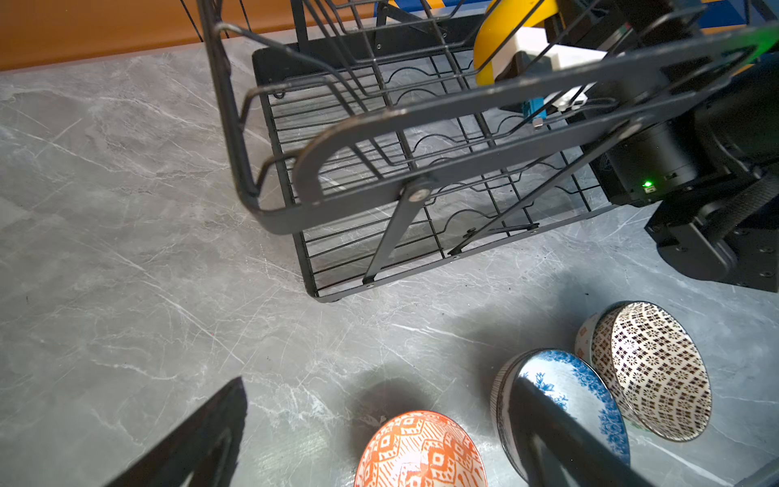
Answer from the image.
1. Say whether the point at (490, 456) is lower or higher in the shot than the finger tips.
lower
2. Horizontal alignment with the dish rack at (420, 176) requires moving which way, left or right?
right
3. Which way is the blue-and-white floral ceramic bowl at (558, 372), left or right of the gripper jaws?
right
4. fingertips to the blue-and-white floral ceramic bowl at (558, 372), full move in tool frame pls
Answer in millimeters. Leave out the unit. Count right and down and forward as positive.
[186, 154, 130]
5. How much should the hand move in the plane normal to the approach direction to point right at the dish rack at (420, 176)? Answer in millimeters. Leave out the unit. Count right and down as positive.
[14, -64]
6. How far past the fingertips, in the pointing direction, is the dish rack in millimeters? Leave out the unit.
29
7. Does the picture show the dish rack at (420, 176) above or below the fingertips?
above
